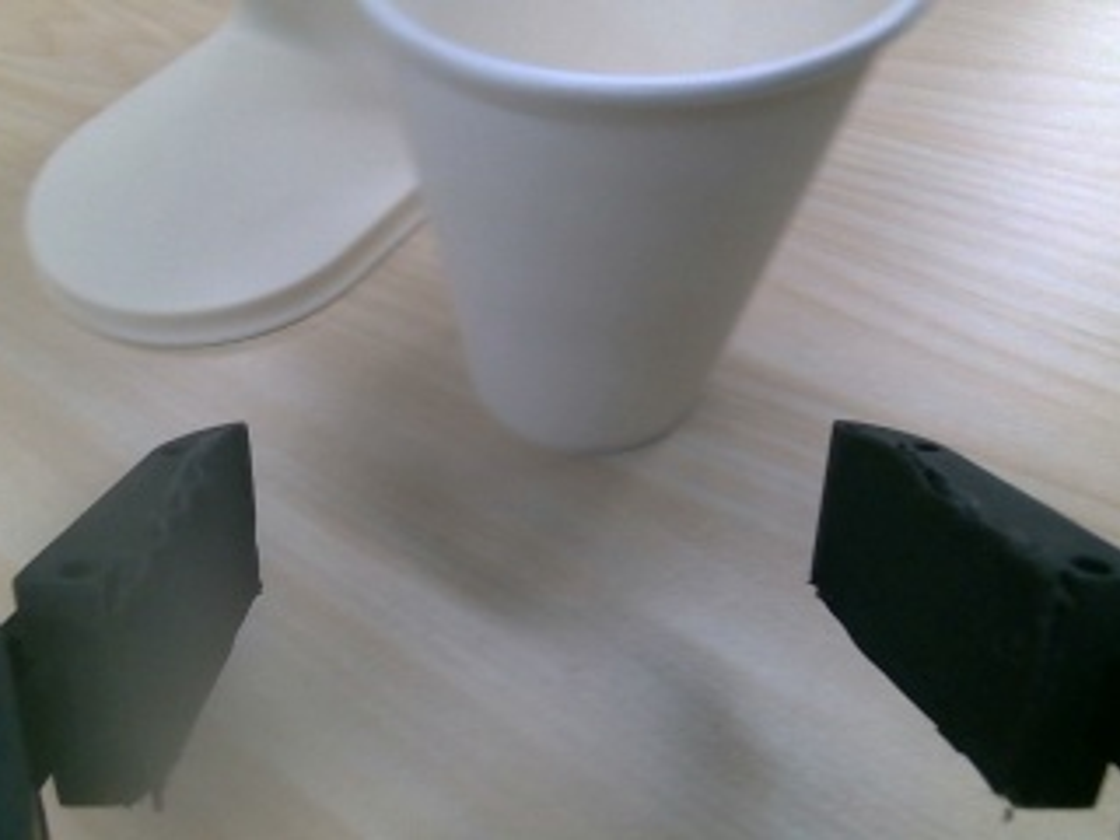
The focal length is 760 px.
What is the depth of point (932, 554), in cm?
7.7
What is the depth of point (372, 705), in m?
0.135
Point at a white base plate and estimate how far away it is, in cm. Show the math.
Pixel: (215, 211)
Edges: (75, 305), (373, 95)
Apparent span = √((373 − 75)² + (305 − 95)²) = 365 px
Physical span ≈ 10.3 cm
Depth = focal length × physical span / apparent span = 760 × 10.3 / 365 = 21.4 cm
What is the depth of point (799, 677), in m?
0.133
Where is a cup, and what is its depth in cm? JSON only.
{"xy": [621, 225], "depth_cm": 9.9}
